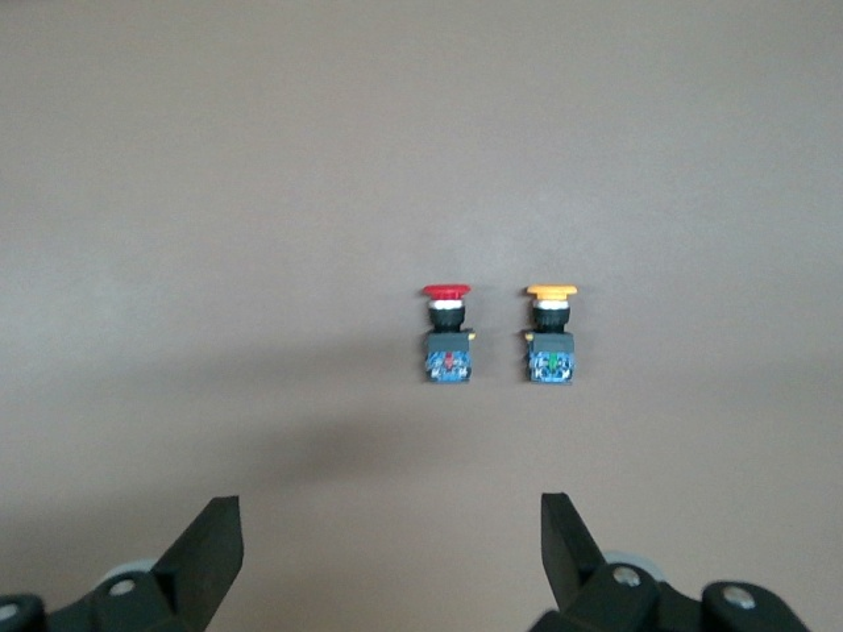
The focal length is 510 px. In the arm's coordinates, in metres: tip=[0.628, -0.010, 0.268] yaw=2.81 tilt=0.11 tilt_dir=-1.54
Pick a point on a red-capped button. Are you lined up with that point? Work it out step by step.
Red-capped button: at (452, 290)
Where the gripper would land: (421, 384)
Error right in the picture ≈ 0.026 m
Error up in the picture ≈ 0.078 m
Picture right, in the arm's axes = (cos(yaw), sin(yaw)) = (cos(2.81), sin(2.81)) = (-0.946, 0.326)
Picture up, in the arm's axes = (-sin(yaw), cos(yaw)) = (-0.326, -0.946)
Move = error right × picture right + error up × picture up = 0.026 × (-0.946, 0.326) + 0.078 × (-0.326, -0.946) = (-0.050, -0.065) m
Target = tip + move = (0.628, -0.010) + (-0.050, -0.065) = (0.578, -0.075) m
Distance to move = √((-0.050)² + (-0.065)²) = 0.082 m
Lined up (within 0.02 m)? 0.082 ≥ 0.02, so no
